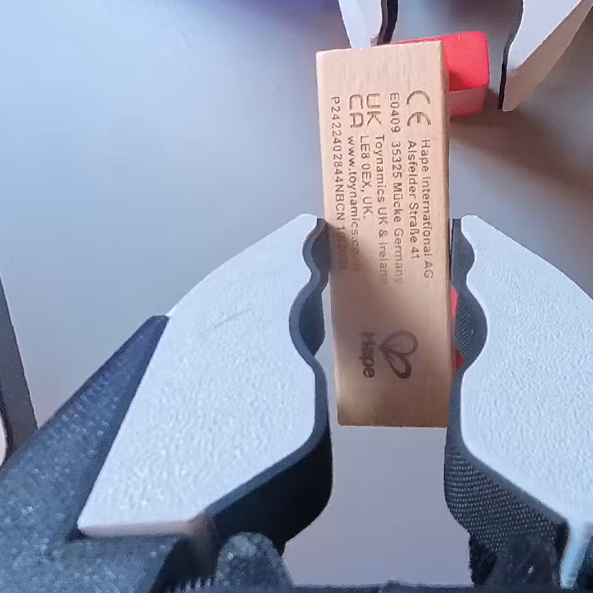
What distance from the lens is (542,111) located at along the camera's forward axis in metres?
0.212

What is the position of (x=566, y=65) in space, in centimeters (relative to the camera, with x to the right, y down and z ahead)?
(11.3, -9.7, 20.5)

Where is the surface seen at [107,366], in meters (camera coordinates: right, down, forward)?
(-0.028, 0.010, 0.092)

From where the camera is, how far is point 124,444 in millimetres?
78

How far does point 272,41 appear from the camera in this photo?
24.1cm

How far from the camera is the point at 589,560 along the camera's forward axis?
2.34 inches

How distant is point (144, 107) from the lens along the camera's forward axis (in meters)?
0.267

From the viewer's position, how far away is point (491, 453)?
6.9 cm

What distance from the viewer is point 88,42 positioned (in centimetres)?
26.8

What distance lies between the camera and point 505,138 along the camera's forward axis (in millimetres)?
220

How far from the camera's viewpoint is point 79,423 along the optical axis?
0.082 metres

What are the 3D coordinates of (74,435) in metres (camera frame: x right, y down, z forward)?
(-0.028, 0.018, 0.081)
